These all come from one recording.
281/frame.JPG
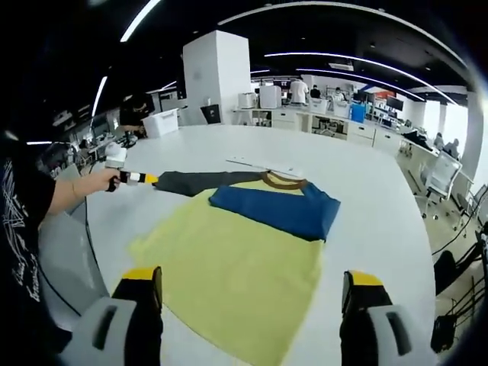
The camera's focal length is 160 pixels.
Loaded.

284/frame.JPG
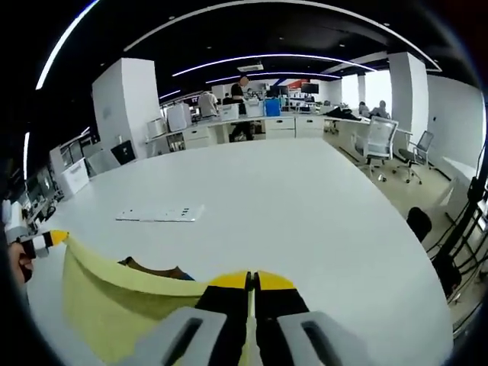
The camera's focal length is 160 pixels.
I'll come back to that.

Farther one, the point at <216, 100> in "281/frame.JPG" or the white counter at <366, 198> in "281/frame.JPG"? the point at <216, 100> in "281/frame.JPG"
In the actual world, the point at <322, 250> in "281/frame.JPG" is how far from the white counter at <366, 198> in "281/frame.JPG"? 24.7 centimetres
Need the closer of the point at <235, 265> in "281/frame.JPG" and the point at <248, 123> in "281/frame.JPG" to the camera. the point at <235, 265> in "281/frame.JPG"
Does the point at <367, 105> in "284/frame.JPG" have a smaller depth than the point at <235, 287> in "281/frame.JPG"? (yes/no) no
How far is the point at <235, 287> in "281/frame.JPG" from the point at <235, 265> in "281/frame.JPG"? 4.3 centimetres
